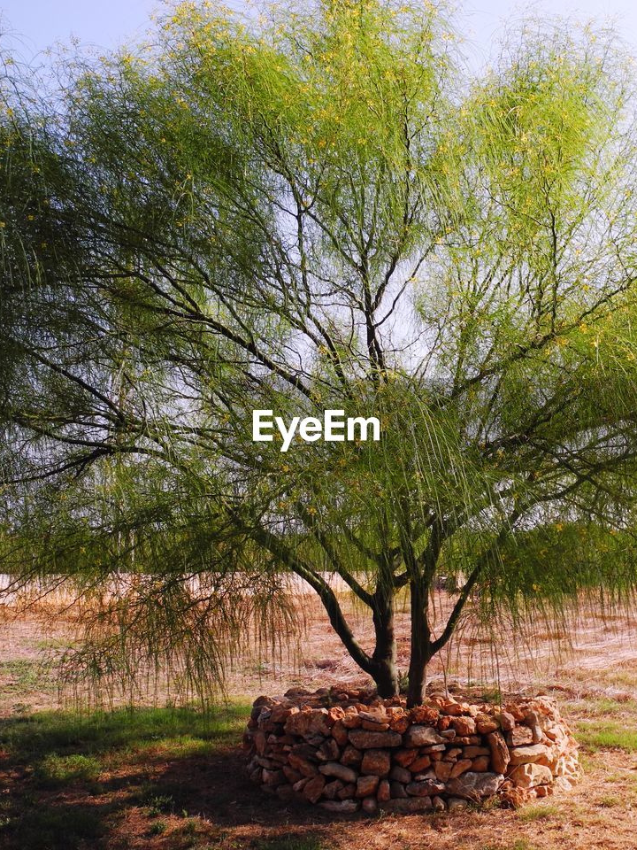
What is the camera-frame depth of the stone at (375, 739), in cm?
479.7
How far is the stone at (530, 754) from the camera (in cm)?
493.4
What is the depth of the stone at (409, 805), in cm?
472.7
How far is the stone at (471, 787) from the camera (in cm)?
476.2
